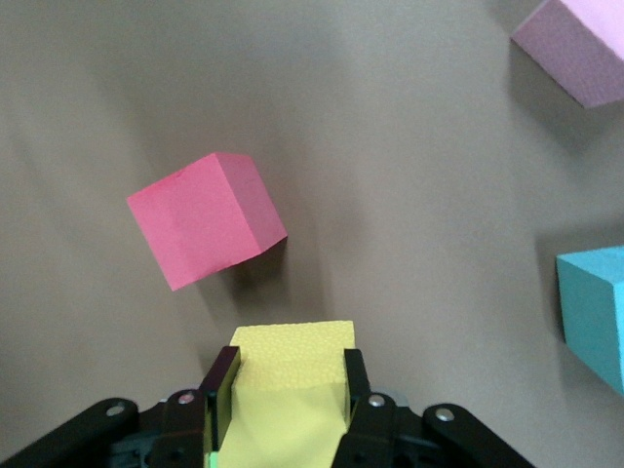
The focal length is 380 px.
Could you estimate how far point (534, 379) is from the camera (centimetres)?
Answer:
around 24.8 centimetres
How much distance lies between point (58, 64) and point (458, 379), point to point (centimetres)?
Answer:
around 35.4 centimetres
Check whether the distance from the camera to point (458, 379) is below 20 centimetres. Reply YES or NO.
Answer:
NO
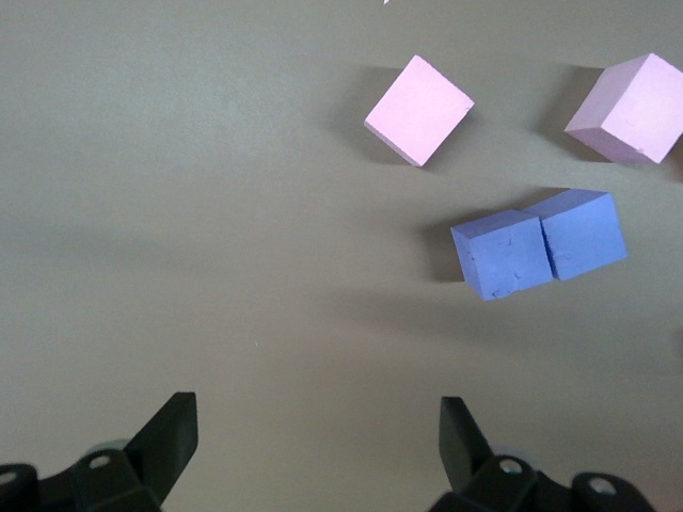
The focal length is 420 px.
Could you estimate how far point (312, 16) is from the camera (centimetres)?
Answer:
around 36.5 centimetres
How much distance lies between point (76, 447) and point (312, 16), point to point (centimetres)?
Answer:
around 52.6 centimetres
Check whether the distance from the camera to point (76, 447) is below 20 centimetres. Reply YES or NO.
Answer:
NO
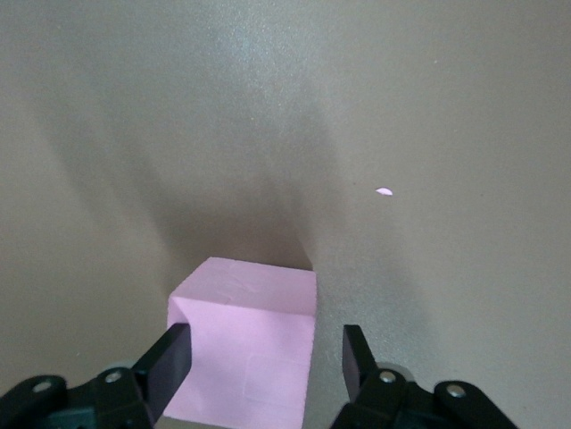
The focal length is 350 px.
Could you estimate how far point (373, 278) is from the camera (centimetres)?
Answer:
around 20.7 centimetres
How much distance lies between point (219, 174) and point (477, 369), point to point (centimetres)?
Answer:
around 20.2 centimetres
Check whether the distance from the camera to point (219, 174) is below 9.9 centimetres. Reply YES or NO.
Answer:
NO
